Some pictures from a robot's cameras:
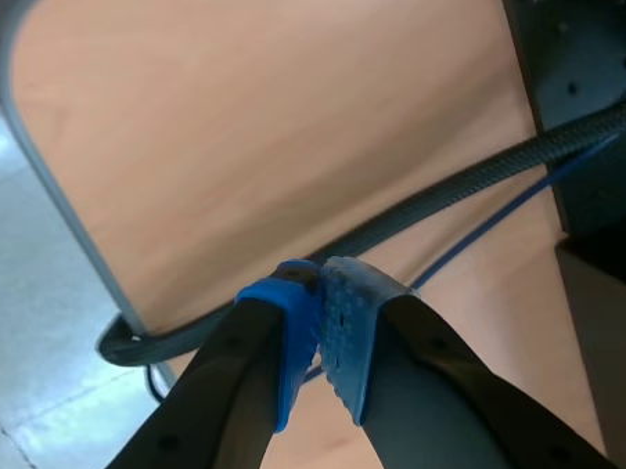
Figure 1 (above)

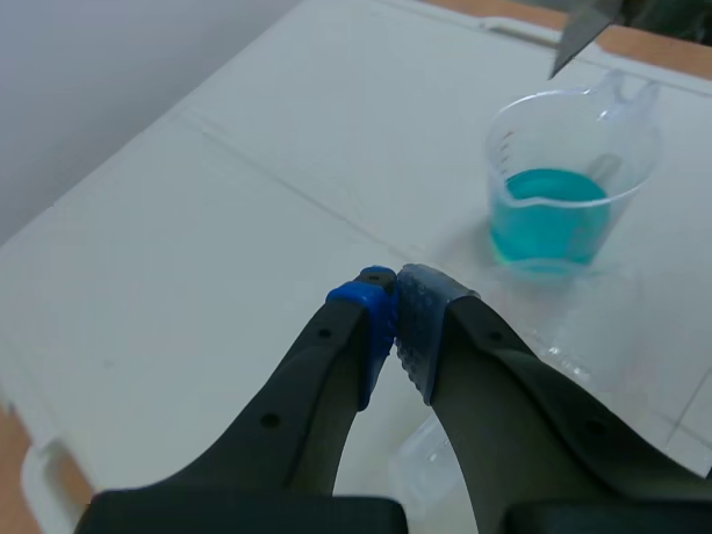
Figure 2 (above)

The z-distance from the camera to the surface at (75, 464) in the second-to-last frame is 45.7 inches.
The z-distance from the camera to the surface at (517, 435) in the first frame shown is 2.8 inches.
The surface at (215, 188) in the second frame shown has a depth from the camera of 16.4 inches.
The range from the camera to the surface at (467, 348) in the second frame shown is 3.5 inches.
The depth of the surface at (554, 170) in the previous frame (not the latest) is 12.1 inches.
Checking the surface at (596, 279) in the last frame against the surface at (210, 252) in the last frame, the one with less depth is the surface at (596, 279) in the last frame.
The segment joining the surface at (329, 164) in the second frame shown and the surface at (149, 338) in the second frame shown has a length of 8.1 inches.
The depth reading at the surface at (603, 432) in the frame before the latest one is 14.4 inches.
